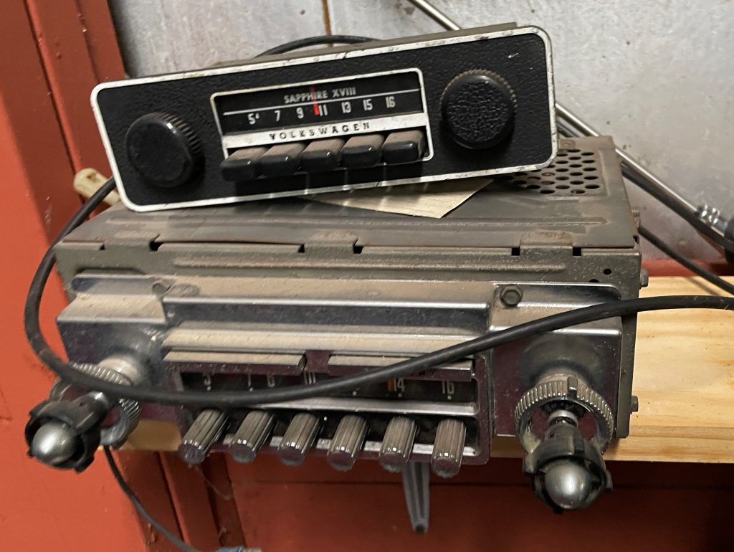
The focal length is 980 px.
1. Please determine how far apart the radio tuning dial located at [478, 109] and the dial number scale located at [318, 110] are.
6.2 centimetres
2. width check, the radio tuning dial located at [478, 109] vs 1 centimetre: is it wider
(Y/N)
Y
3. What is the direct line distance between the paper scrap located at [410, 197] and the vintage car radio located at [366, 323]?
6.8 centimetres
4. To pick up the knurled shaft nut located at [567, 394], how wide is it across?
3.1 centimetres
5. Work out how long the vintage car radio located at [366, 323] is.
21.0 centimetres
